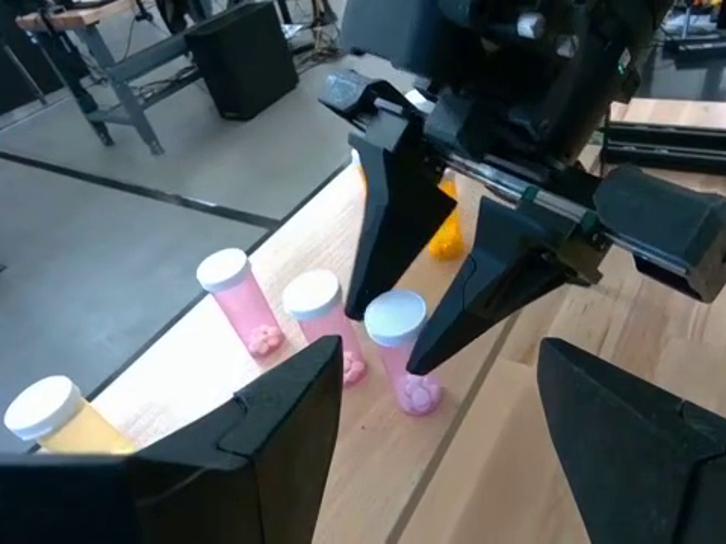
Q1. If a scanner read this picture from top to bottom, which of the white cap at pixel [47, 405] or the pink bottle at pixel [226, 277] would get scanned first?
A1. the pink bottle

Q2. Which direction, as seen by the camera, would carry the pink bottle at pixel [226, 277] toward the white cap at pixel [47, 405] rather than away from it: right or left?
A2. left

Q3. Once the image is turned upside down by a half-turn rotation, is the white cap at pixel [47, 405] on the left or right of the pink bottle at pixel [226, 277]?
A3. right

Q4. Which of the pink bottle at pixel [226, 277] or the white cap at pixel [47, 405] sits with a smaller gap to the image's lower border?
A4. the white cap

